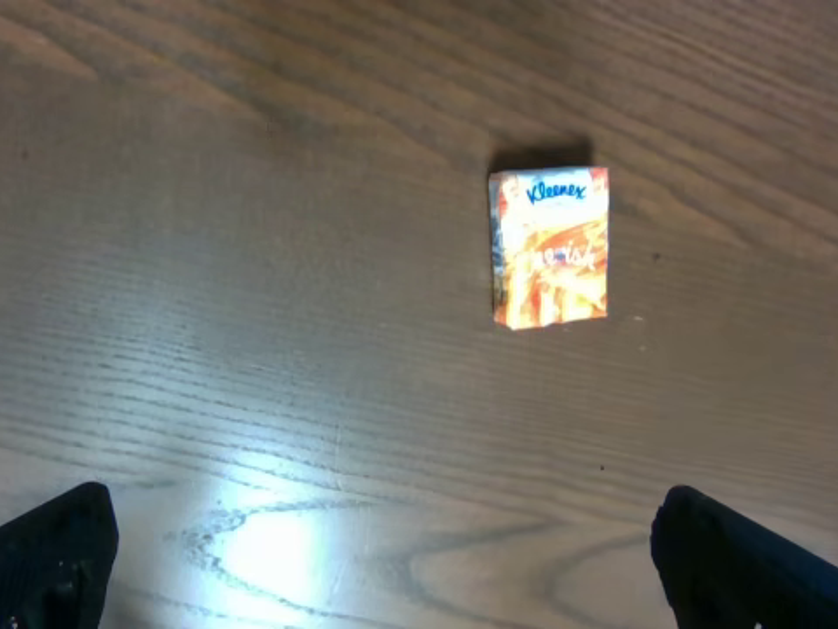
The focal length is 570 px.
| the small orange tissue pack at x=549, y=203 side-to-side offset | Right: 8 cm |
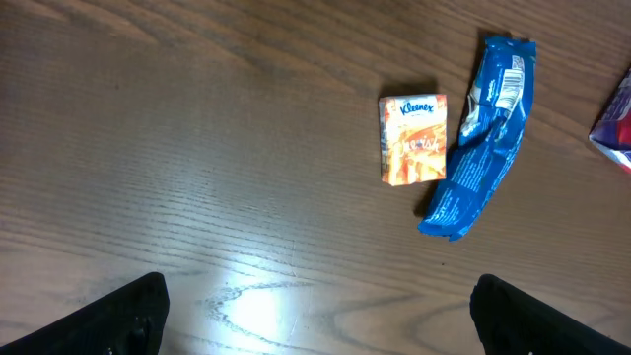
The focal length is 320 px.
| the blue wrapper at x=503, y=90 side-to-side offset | Right: 16 cm |
